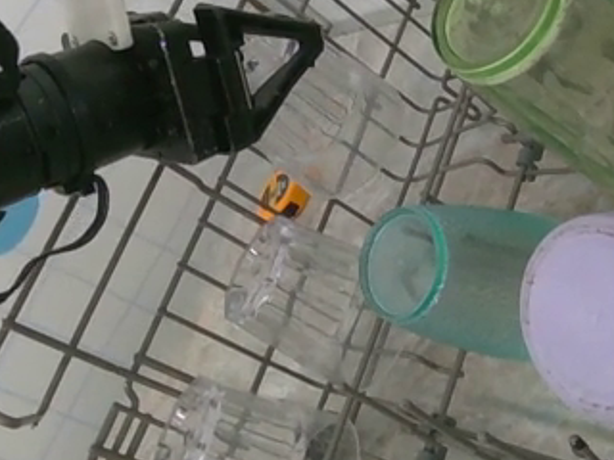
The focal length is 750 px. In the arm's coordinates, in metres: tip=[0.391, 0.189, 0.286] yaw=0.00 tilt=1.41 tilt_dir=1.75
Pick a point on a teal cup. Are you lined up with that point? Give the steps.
Teal cup: pixel (459, 276)
Spot straight below the gripper: below the image
Gap right in the image ≈ -0.080 m
Gap up in the image ≈ 0.166 m
Image right, in the arm's axes = (cos(yaw), sin(yaw)) = (cos(0.00), sin(0.00)) = (1.000, 0.000)
Image up, in the arm's axes = (-sin(yaw), cos(yaw)) = (0.000, 1.000)
Move = gap right · image right + gap up · image up = -0.080 · (1.000, 0.000) + 0.166 · (0.000, 1.000) = (-0.080, 0.166) m
Goal = tip + move = (0.391, 0.189) + (-0.080, 0.166) = (0.311, 0.355) m
Distance to move = √((-0.080)² + 0.166²) = 0.184 m
Lined up (within 0.02 m)? 0.184 ≥ 0.02, so no
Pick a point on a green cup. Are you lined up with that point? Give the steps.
Green cup: pixel (584, 66)
Spot straight below the gripper: below the image
Gap right in the image ≈ 0.014 m
Gap up in the image ≈ 0.199 m
Image right, in the arm's axes = (cos(yaw), sin(yaw)) = (cos(0.00), sin(0.00)) = (1.000, 0.000)
Image up, in the arm's axes = (-sin(yaw), cos(yaw)) = (0.000, 1.000)
Move = gap right · image right + gap up · image up = 0.014 · (1.000, 0.000) + 0.199 · (0.000, 1.000) = (0.014, 0.199) m
Goal = tip + move = (0.391, 0.189) + (0.014, 0.199) = (0.405, 0.388) m
Distance to move = √(0.014² + 0.199²) = 0.199 m
Lined up (within 0.02 m)? 0.199 ≥ 0.02, so no
